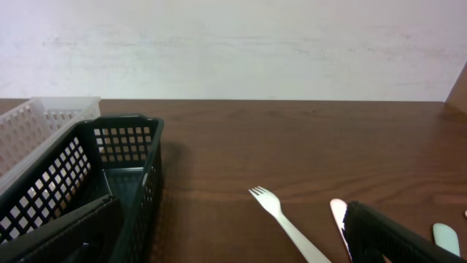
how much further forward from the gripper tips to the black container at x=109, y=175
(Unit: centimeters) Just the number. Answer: 23.0
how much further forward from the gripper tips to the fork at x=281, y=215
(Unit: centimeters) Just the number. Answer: 15.9
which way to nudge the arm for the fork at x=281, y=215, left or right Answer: right
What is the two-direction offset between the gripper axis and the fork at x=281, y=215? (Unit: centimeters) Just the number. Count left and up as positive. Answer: -6.3, -15.2
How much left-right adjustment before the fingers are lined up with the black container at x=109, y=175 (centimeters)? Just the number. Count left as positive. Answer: +19.0
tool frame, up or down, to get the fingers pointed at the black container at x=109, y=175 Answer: down
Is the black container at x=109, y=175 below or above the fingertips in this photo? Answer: above
